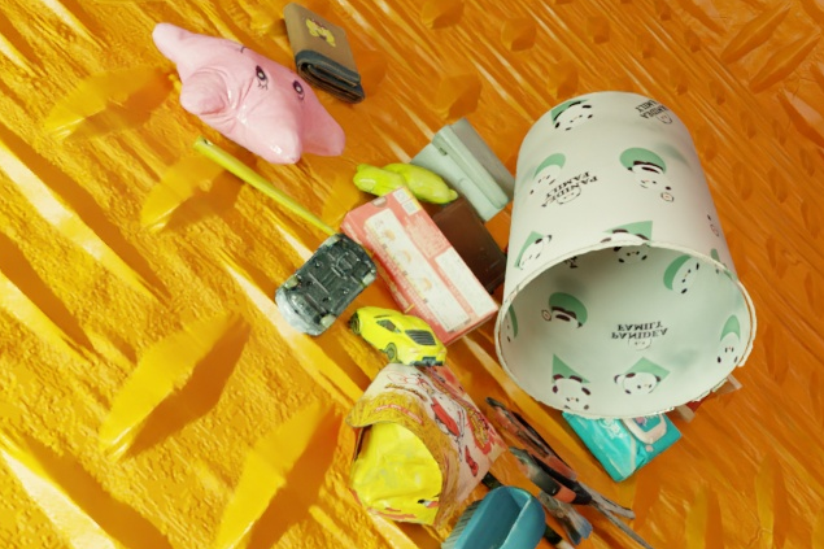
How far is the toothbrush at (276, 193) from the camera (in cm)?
105.5
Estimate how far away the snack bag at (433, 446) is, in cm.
95.5
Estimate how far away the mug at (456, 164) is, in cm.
126.0
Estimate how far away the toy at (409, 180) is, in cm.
120.4
